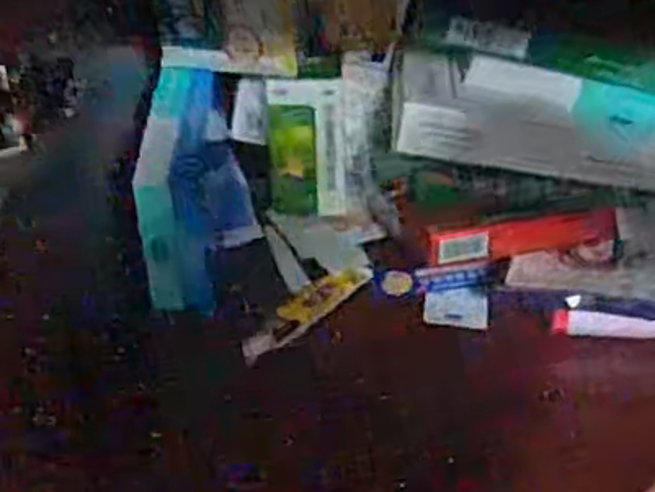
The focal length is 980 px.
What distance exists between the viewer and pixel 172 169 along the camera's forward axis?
61.5 centimetres

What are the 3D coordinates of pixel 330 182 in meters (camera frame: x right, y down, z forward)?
(0.002, -0.045, 0.689)

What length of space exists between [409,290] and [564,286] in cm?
10.1

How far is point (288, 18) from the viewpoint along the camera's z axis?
62.8cm

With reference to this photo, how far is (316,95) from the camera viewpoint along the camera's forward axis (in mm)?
653

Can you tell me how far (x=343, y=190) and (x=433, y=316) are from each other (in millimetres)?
117

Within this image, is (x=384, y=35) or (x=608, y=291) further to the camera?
(x=384, y=35)

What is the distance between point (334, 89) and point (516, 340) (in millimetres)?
204

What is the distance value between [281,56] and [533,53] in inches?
6.35

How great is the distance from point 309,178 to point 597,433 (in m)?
0.252

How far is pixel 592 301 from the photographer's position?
1.865ft

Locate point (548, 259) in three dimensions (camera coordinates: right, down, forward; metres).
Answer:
(0.138, 0.008, 0.612)

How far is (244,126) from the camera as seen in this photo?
0.713 metres

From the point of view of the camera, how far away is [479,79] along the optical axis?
2.031ft

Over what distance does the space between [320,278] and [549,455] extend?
18.4cm

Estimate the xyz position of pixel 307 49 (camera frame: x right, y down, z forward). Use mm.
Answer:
(-13, -128, 641)

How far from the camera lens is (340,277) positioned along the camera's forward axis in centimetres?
64.1

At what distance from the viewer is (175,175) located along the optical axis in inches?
24.23

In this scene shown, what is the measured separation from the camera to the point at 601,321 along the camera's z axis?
0.599 m
